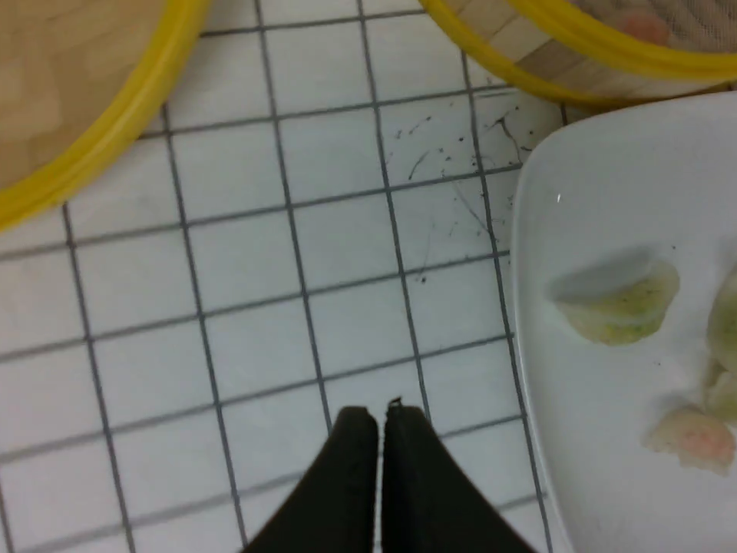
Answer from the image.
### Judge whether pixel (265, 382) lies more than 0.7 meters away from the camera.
Nope.

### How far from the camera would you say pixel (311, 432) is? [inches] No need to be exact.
That's 13 inches.

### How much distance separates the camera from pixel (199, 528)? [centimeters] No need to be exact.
Roughly 31 centimeters from the viewpoint.

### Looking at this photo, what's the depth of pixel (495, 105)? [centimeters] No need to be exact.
It's about 34 centimeters away.

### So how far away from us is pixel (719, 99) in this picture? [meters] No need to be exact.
Somewhere near 0.34 meters.

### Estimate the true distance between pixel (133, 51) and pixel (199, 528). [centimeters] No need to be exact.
Close to 20 centimeters.

